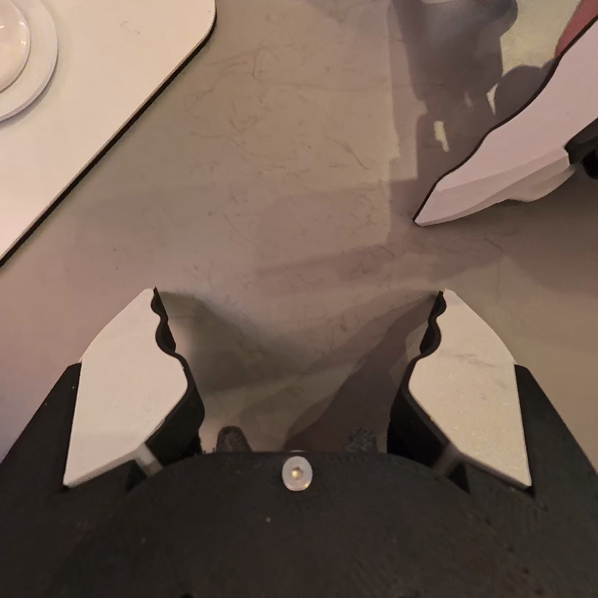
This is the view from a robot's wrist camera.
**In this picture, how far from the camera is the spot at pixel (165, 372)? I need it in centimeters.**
7.4 cm

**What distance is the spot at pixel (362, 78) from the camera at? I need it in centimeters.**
14.2 cm

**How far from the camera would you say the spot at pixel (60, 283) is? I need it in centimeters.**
13.3 cm

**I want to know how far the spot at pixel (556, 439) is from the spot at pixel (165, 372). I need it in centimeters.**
10.1 cm

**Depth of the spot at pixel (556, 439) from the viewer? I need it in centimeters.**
5.8 cm

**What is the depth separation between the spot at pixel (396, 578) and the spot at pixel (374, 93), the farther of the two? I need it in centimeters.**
10.4 cm

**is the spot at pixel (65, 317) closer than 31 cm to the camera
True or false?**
True

